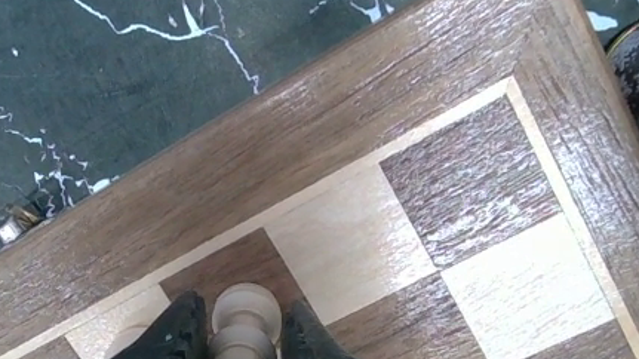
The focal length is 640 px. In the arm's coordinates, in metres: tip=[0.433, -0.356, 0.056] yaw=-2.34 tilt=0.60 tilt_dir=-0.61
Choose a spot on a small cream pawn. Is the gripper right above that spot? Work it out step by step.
Small cream pawn: pixel (246, 307)
Where the gripper would land: (240, 309)
Error right in the picture ≈ 0.002 m
Error up in the picture ≈ 0.001 m
Picture right, in the arm's axes = (cos(yaw), sin(yaw)) = (cos(-2.34), sin(-2.34)) = (-0.696, -0.718)
Picture up, in the arm's axes = (-sin(yaw), cos(yaw)) = (0.718, -0.696)
Move = error right · picture right + error up · picture up = 0.002 · (-0.696, -0.718) + 0.001 · (0.718, -0.696) = (-0.001, -0.002) m
Goal = tip + move = (0.433, -0.356) + (-0.001, -0.002) = (0.432, -0.358) m
Distance to move = √((-0.001)² + (-0.002)²) = 0.002 m
Lined up (within 0.02 m)? 0.002 < 0.02, so yes
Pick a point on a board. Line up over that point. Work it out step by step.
Board: pixel (426, 190)
Where the gripper would land: (240, 309)
Error right in the picture ≈ 0.041 m
Error up in the picture ≈ 0.028 m
Picture right, in the arm's axes = (cos(yaw), sin(yaw)) = (cos(-2.34), sin(-2.34)) = (-0.696, -0.718)
Picture up, in the arm's axes = (-sin(yaw), cos(yaw)) = (0.718, -0.696)
Move = error right · picture right + error up · picture up = 0.041 · (-0.696, -0.718) + 0.028 · (0.718, -0.696) = (-0.008, -0.049) m
Goal = tip + move = (0.433, -0.356) + (-0.008, -0.049) = (0.425, -0.405) m
Distance to move = √((-0.008)² + (-0.049)²) = 0.050 m
Already lined up (within 0.02 m)? 0.050 ≥ 0.02, so no
